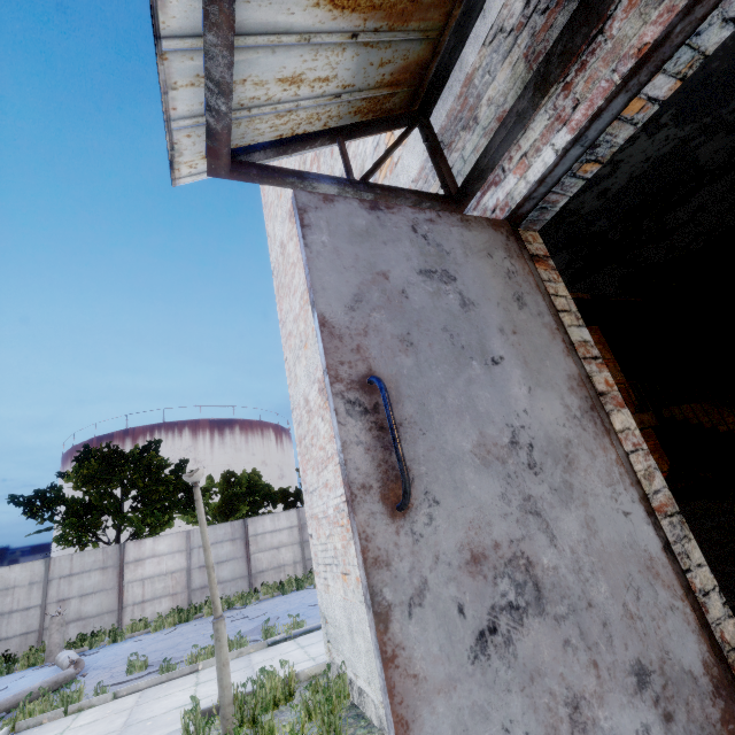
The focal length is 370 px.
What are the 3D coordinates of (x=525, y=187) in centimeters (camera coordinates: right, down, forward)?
(81, -93, 189)

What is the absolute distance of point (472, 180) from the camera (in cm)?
214

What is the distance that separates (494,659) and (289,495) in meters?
26.4

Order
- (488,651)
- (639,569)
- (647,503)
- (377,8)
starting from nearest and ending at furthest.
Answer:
(488,651) → (639,569) → (647,503) → (377,8)

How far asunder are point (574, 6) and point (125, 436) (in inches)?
3640

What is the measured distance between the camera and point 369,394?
1.23m

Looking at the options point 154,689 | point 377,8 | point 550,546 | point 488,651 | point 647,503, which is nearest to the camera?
point 488,651

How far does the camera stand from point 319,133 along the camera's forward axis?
211 centimetres

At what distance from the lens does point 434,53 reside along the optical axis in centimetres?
230

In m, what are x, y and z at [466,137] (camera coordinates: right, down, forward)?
(0.62, -1.43, 2.28)

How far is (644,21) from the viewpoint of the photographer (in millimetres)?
1360

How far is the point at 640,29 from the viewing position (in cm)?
138

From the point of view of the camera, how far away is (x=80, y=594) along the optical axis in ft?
55.4

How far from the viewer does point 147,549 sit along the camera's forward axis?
18500mm

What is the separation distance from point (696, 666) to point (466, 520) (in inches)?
36.1

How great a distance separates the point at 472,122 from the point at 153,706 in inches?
370

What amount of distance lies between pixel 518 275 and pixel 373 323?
2.95 ft

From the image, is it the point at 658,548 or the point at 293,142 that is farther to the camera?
the point at 293,142

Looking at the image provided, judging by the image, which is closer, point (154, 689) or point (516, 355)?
point (516, 355)

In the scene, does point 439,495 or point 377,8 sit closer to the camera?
point 439,495

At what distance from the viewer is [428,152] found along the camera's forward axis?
8.29ft

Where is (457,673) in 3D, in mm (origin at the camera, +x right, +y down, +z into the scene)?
(235, 797, 957)

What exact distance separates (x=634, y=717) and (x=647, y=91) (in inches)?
87.6
